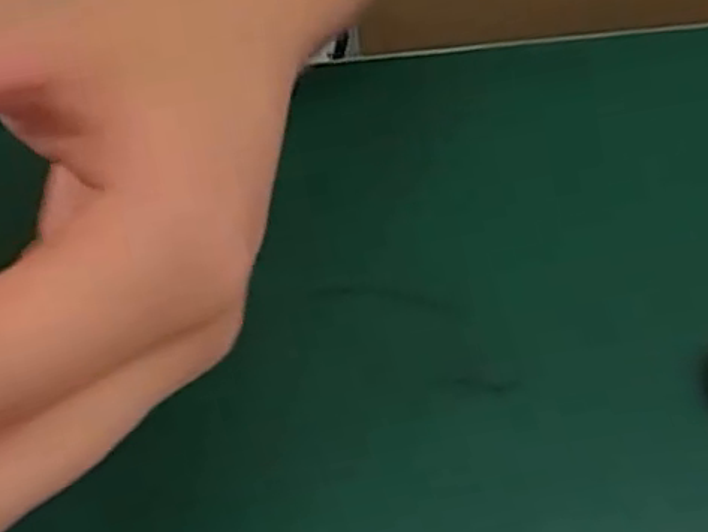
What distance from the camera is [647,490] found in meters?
0.279

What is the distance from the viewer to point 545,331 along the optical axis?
0.367 metres

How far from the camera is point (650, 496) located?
0.278m

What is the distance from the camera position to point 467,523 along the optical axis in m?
0.329

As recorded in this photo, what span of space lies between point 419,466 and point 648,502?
0.097m

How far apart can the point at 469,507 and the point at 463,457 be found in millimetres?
19

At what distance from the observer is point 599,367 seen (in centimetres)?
33.6

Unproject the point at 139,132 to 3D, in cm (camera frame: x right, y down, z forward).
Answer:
(-3.1, -1.9, 12.4)

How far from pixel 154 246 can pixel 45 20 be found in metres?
0.037

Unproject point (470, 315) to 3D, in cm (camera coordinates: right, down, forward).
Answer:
(5.1, 2.3, 40.0)

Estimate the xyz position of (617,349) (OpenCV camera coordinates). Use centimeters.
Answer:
(9.7, 3.2, 33.5)

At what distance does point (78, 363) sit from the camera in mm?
123

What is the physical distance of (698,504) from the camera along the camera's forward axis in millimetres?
263

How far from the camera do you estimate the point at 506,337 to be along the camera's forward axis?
1.240 ft

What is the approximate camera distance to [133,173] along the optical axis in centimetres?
12.3
